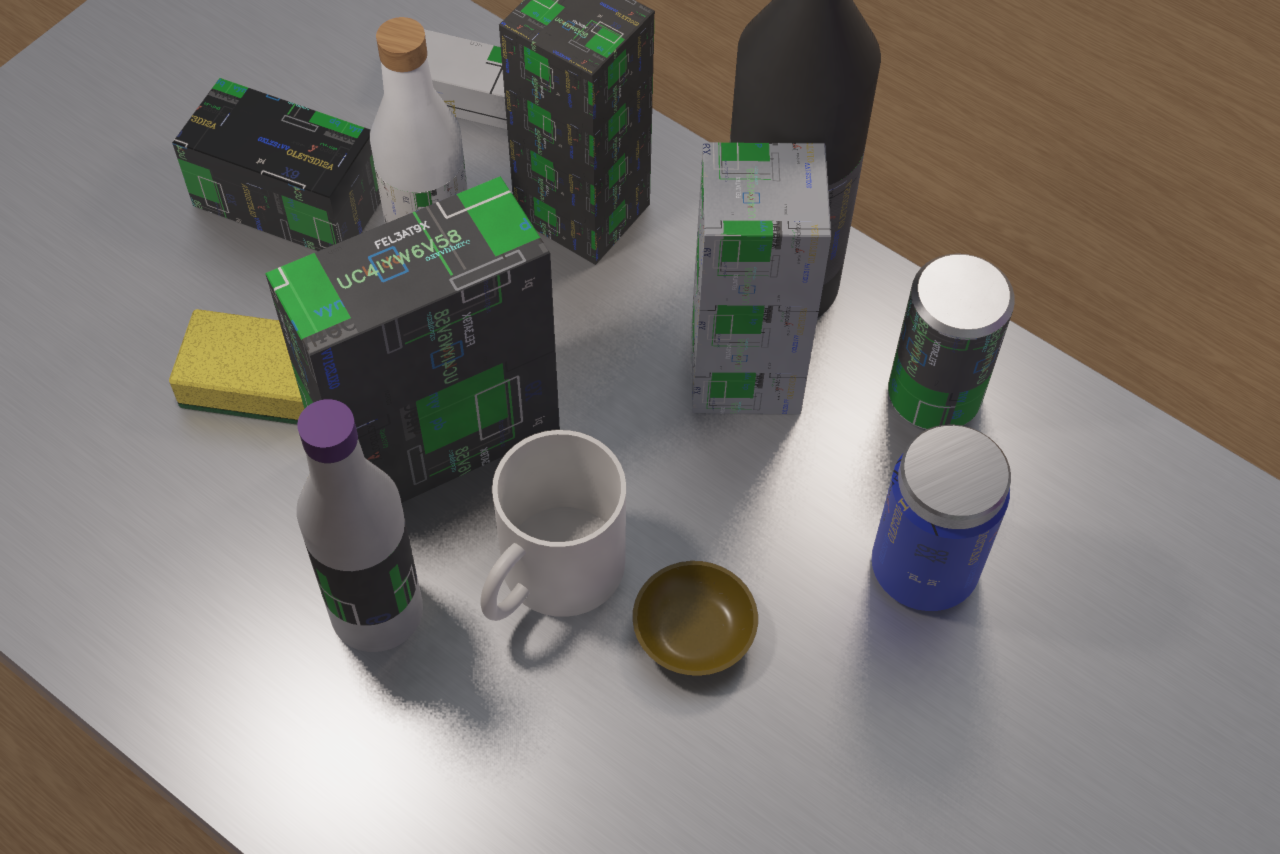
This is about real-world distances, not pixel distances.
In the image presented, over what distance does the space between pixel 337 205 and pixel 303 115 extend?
0.075 meters

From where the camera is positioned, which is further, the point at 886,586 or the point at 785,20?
the point at 886,586

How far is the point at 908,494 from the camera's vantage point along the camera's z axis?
3.429 feet

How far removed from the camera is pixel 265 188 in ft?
4.079

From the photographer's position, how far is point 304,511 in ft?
3.285

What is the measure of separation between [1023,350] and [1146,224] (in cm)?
131.2

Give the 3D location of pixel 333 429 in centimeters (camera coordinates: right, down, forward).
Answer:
(-16.3, 0.1, 93.8)

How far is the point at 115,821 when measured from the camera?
200.4cm

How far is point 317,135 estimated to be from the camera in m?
1.248

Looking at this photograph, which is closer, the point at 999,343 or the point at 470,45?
the point at 999,343

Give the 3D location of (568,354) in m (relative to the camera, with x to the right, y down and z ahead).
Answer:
(-0.050, -0.051, 1.241)

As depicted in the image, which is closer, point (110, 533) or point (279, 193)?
point (110, 533)

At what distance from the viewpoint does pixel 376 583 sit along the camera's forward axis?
3.426 ft

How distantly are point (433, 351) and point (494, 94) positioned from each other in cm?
33.1

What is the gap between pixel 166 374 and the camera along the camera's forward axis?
1.229 m

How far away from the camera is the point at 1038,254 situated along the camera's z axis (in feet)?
7.987

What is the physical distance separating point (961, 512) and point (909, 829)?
19.7 cm

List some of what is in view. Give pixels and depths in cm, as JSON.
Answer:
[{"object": "bottle", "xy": [355, 534], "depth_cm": 99.7}, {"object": "sponge", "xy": [236, 368], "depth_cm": 119.1}]
